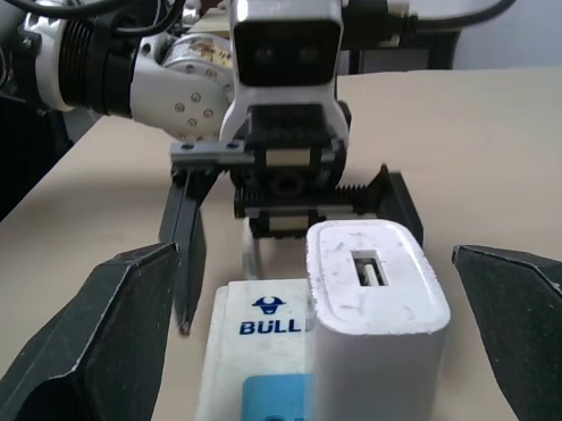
**Find the depth of point x=241, y=80. Use m.**
Point x=241, y=80 sits about 0.182 m away.

**Find the depth of point x=426, y=286. Use m.**
Point x=426, y=286 sits about 0.085 m away.

**Find the depth of point x=114, y=295. Use m.**
Point x=114, y=295 sits about 0.069 m away.

**Find the depth of point x=259, y=192. Use m.**
Point x=259, y=192 sits about 0.201 m away.

**Find the depth of point x=286, y=43. Use m.**
Point x=286, y=43 sits about 0.166 m away.

**Find the depth of point x=559, y=331. Use m.**
Point x=559, y=331 sits about 0.069 m away.

**how far is point x=114, y=295 from point x=426, y=286 in real life
Use m.**
About 0.056 m.

**does point x=267, y=385 exceed 0.08 m in distance from the camera**
Yes

